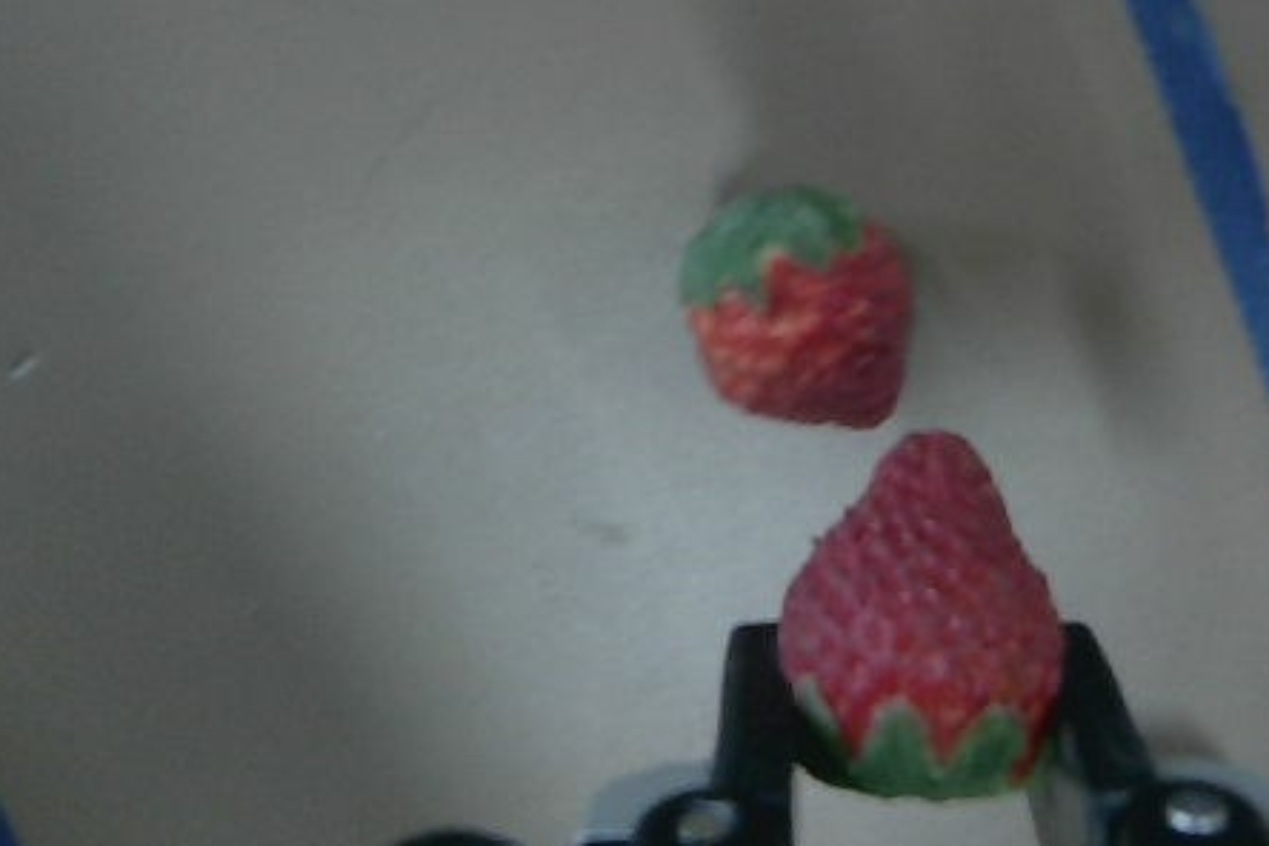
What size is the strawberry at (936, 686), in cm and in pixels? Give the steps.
Real size ≈ 3.4 cm
Edge pixels: (865, 492), (975, 792)
Size in the image = √((975 - 865)² + (792 - 492)²) = 320 px
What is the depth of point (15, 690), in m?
0.225
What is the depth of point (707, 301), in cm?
17.8
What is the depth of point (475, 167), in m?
0.201
